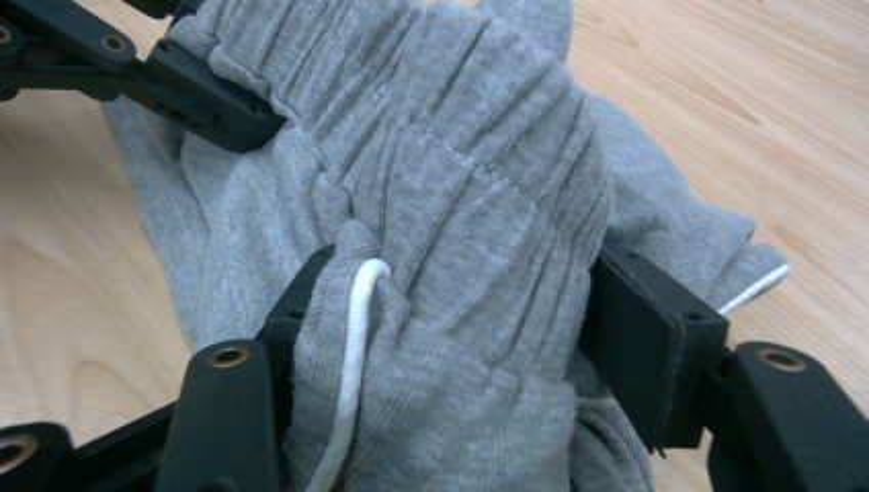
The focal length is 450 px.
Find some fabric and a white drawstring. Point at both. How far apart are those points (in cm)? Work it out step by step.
Fabric: at (447, 162), depth ≈ 8.4 cm
White drawstring: at (371, 271), depth ≈ 8.0 cm
Difference in the image plane ≈ 2.4 cm
Depth difference = 8.4 - 8.0 = 0.4 cm
Straight-line distance = √(difference in the image plane² + depth difference²) = √(2.4² + 0.4²) = 2.4 cm
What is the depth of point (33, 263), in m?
0.150
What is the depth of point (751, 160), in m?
0.199
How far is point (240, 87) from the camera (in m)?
0.119
